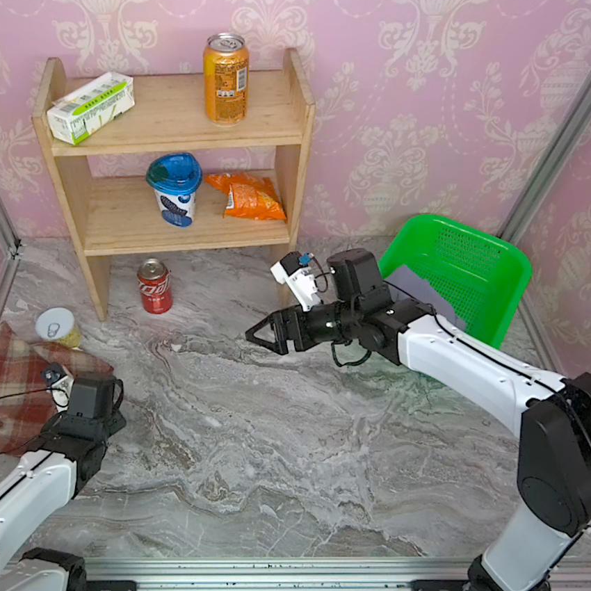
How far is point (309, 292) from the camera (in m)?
0.790
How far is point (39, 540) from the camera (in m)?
0.822
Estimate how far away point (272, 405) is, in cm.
96.3
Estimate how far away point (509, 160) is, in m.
1.093
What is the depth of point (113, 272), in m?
1.171
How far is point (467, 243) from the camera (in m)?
1.136
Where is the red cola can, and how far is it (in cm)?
(153, 272), 102.5 cm
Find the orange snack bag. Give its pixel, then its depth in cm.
(252, 195), 92.3 cm
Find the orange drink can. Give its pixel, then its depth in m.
(227, 66), 0.709 m
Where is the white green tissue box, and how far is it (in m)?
(76, 117), 0.731 m
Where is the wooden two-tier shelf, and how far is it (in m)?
(163, 177), 0.892 m
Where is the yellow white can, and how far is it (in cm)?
(53, 325), 101.2 cm
